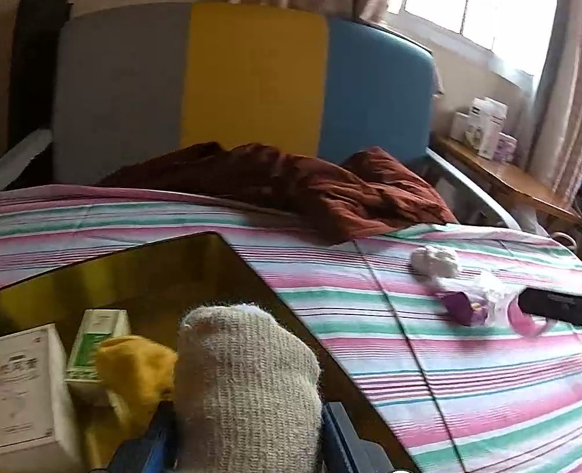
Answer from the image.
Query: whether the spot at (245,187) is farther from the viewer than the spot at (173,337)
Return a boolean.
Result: true
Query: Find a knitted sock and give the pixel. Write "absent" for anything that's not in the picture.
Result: (247,408)
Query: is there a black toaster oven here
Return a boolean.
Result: false
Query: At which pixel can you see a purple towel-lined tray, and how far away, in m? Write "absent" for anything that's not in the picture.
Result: absent
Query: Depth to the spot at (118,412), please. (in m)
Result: 0.194
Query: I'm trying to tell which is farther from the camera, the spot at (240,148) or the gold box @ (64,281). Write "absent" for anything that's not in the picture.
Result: spot at (240,148)
